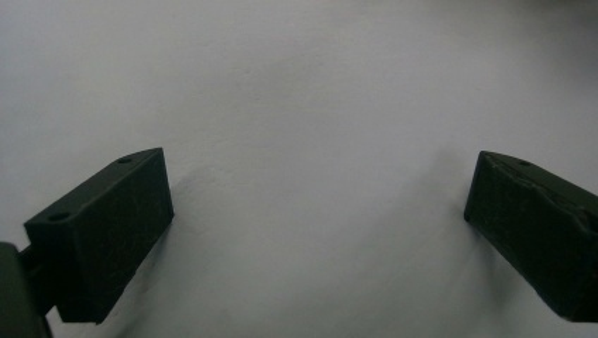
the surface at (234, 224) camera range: 96 mm
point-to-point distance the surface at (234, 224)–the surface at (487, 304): 79 mm
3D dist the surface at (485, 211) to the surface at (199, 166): 87 mm
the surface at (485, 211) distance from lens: 80 mm
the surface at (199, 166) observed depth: 104 mm
